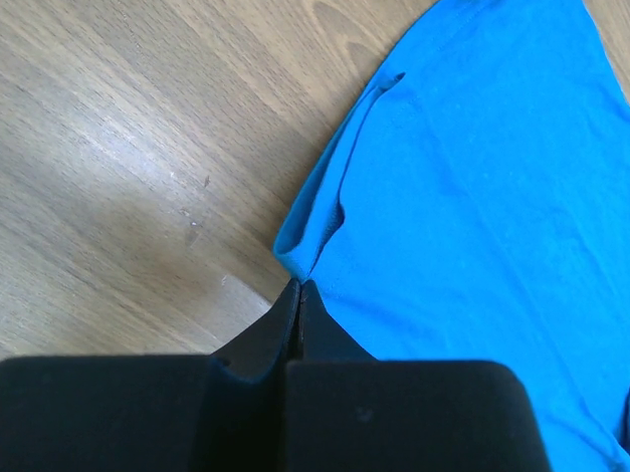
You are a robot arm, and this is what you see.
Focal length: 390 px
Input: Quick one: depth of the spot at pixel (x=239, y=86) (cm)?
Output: ~18.7 cm
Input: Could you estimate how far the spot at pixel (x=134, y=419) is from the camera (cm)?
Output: ~3.0 cm
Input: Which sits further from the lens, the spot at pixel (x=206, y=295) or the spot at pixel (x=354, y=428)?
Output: the spot at pixel (x=206, y=295)
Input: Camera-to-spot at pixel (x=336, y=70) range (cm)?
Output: ~20.8 cm
